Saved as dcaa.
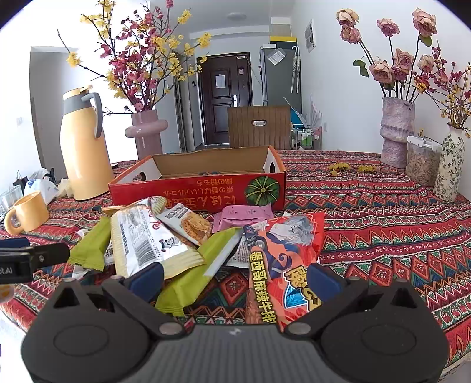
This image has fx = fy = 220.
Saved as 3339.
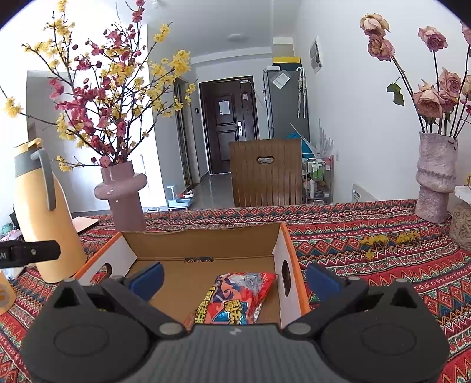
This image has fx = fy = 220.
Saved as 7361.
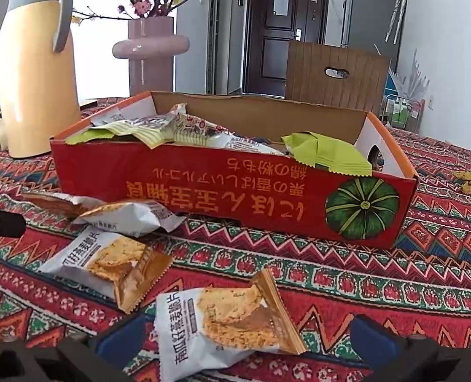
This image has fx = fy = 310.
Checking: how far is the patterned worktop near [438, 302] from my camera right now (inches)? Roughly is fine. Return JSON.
{"value_in": 7}
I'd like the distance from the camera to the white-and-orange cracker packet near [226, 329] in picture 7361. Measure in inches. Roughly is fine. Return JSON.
{"value_in": 6}
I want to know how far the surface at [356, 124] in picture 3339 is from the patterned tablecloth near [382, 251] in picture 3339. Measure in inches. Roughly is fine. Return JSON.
{"value_in": 47}
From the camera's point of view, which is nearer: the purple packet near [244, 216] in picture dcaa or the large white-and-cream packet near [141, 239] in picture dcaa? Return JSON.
{"value": "large white-and-cream packet"}
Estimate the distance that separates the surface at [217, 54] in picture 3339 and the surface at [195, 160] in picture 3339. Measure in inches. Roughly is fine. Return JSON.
{"value_in": 90}
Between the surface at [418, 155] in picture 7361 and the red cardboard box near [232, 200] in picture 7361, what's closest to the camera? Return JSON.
{"value": "red cardboard box near [232, 200] in picture 7361"}
